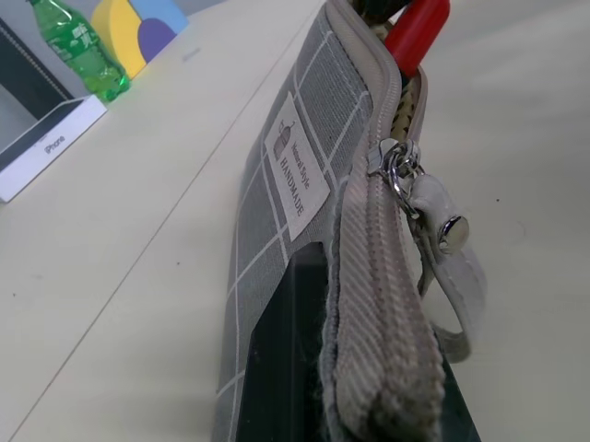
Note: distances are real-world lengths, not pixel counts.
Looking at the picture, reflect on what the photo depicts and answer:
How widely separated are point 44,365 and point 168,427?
110 millimetres

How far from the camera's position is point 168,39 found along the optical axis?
0.640 m

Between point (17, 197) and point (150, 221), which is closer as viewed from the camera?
point (150, 221)

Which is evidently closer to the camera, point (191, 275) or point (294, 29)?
point (191, 275)

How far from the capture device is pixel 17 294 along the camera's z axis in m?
0.271

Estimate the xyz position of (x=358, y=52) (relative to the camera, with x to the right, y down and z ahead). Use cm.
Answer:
(2.0, -5.4, 11.5)

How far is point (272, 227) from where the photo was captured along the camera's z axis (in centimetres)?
14.4

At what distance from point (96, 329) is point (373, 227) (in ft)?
0.651

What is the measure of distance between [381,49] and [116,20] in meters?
0.600

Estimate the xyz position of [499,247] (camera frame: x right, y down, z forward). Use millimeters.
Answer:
(79, 10, 138)

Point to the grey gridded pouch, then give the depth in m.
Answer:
(276, 221), 0.141 m

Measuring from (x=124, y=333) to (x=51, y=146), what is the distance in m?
0.382

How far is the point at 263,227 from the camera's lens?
0.153m

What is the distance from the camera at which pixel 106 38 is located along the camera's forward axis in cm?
54.9

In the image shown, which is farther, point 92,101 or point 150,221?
point 92,101

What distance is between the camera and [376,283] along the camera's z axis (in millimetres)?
63

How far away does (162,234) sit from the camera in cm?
24.5

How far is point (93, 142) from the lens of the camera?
452 millimetres
